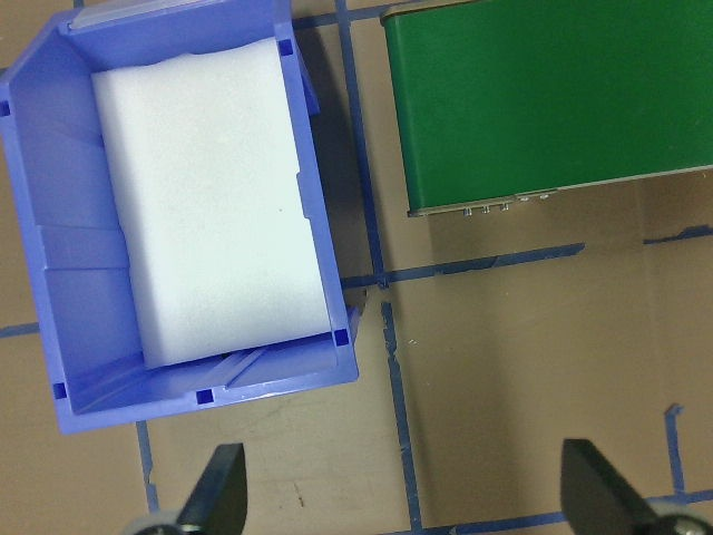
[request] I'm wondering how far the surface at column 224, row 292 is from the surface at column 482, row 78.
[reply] 0.268 m.
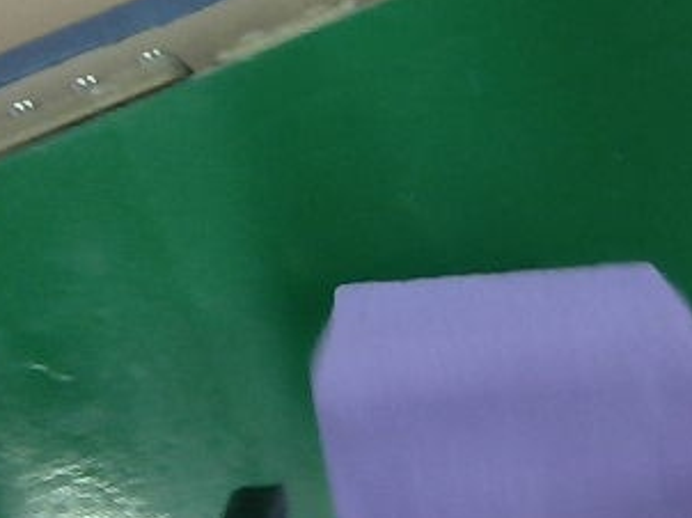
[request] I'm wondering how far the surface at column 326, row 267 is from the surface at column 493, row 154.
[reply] 0.041 m.
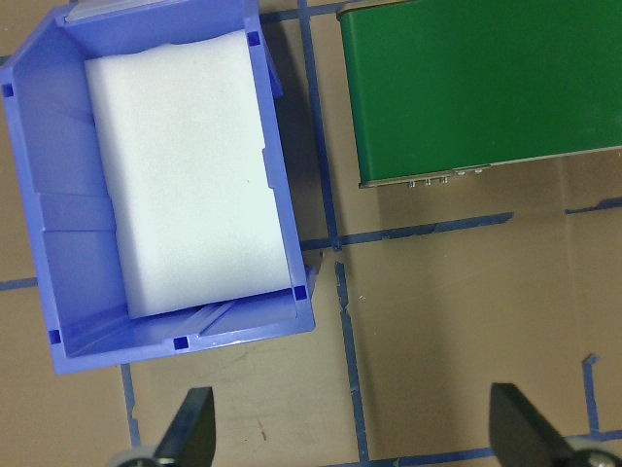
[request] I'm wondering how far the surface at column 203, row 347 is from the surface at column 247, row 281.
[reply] 0.107 m.
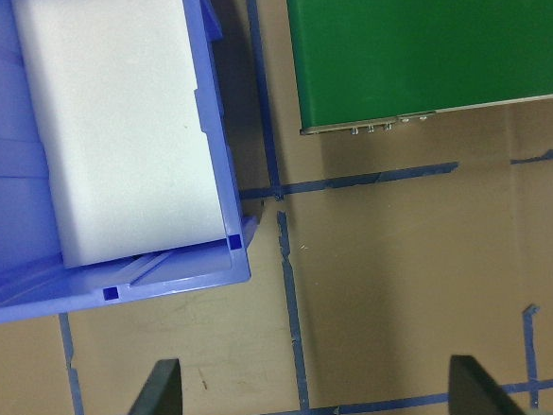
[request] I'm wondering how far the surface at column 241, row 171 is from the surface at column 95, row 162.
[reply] 0.138 m.
